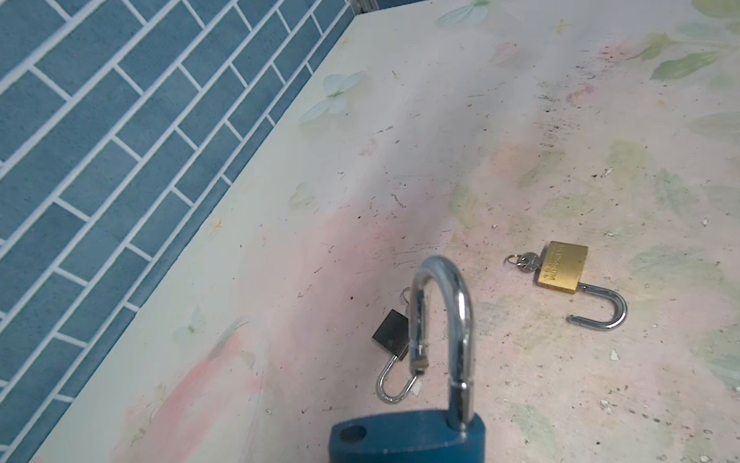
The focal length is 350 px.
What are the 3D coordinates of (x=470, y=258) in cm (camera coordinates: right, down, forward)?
(8.8, 2.4, 29.7)

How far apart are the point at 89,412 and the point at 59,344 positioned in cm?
9.3

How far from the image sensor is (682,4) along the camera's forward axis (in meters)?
0.356

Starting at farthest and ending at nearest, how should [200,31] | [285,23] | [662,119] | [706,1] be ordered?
[285,23] > [200,31] > [706,1] > [662,119]

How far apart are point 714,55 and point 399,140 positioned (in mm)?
305

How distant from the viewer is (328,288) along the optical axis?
0.355m

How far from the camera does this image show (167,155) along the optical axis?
529 mm

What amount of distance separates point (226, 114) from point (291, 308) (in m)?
0.348

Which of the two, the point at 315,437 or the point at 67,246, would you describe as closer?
the point at 315,437

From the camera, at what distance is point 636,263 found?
0.756ft

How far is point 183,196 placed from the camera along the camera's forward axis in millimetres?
548

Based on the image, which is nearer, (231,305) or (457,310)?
(457,310)

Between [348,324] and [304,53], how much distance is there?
0.522 meters

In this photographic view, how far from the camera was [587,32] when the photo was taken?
398 mm

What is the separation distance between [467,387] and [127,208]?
537 mm

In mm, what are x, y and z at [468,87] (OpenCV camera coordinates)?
(121, -159, 440)

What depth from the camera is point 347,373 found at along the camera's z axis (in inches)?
11.31

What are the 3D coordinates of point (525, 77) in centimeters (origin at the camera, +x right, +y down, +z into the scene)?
(17.6, -15.8, 40.3)

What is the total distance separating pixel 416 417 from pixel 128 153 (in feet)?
1.742

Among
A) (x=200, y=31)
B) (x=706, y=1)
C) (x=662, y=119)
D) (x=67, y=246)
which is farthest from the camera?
(x=200, y=31)

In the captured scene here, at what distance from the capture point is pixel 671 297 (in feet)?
0.681

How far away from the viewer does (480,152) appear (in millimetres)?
367

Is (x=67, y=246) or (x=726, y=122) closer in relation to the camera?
(x=726, y=122)
